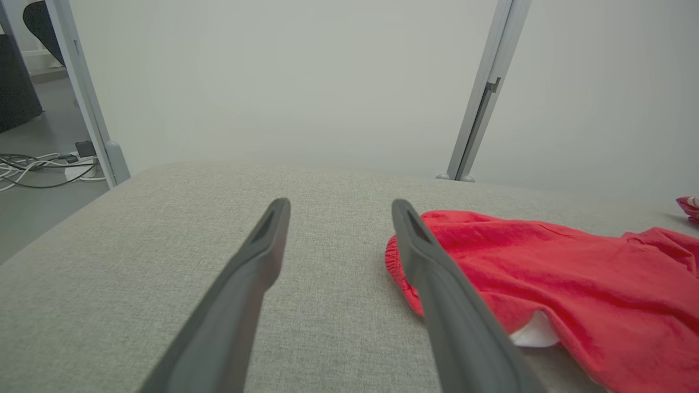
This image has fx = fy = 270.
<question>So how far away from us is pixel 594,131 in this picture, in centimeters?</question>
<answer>approximately 66.2cm</answer>
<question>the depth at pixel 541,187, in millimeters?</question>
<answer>approximately 754mm</answer>
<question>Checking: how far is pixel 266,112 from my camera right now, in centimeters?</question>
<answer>approximately 70.7cm</answer>
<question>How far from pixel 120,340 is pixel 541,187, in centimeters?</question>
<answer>approximately 92.2cm</answer>
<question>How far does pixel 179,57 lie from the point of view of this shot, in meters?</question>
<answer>approximately 0.653m</answer>
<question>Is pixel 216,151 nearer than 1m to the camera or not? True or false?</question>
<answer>true</answer>
